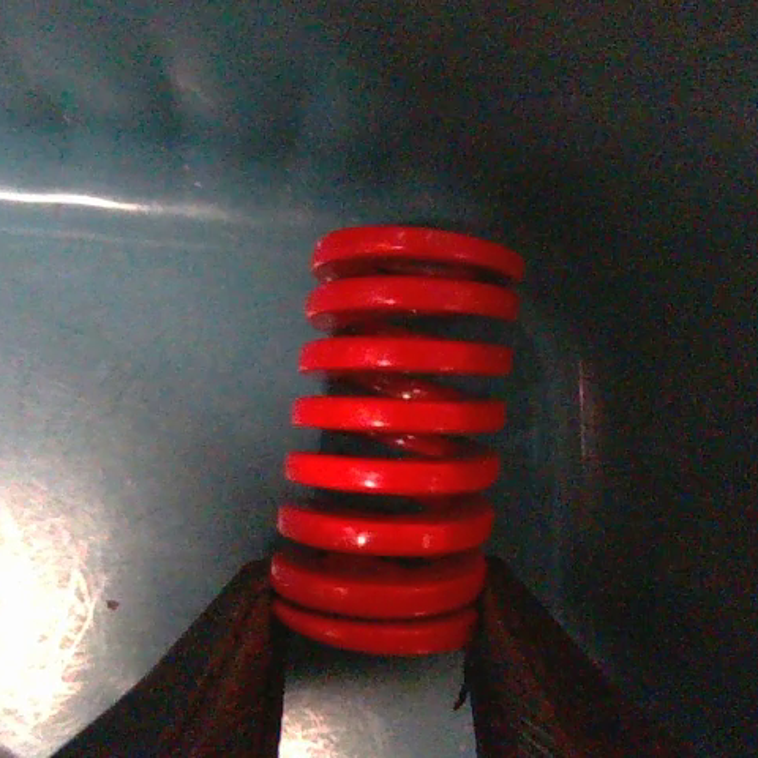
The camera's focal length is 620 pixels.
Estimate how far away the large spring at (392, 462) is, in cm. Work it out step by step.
True size ≈ 5.4 cm
Endpoints: (367, 652), (423, 229)
Apparent size = √((423 − 367)² + (652 − 229)²) = 427 px
Distance from the camera = focal length × true size ÷ apparent size = 620 × 5.4 ÷ 427 = 7.8 cm
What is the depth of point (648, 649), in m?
0.091
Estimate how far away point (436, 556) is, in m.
0.083
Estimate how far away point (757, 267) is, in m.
0.072
